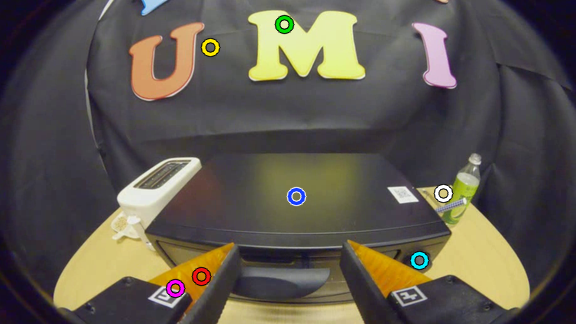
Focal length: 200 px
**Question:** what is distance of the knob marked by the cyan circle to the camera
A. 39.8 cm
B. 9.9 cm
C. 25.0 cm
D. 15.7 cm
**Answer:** D

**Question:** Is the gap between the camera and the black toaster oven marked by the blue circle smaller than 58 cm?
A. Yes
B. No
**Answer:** A

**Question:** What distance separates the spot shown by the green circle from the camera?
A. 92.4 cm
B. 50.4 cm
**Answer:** B

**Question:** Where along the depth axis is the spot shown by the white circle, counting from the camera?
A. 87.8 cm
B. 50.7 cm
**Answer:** B

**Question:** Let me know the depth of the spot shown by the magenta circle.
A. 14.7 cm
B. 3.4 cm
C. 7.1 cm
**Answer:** C

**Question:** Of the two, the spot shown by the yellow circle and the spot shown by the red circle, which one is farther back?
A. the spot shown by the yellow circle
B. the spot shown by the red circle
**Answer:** A

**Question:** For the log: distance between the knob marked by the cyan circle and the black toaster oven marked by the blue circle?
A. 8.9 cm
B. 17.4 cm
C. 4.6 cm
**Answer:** B

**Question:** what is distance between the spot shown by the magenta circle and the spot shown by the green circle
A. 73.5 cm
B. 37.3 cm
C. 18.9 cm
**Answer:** A

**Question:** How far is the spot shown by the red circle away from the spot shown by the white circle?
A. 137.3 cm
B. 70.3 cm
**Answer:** B

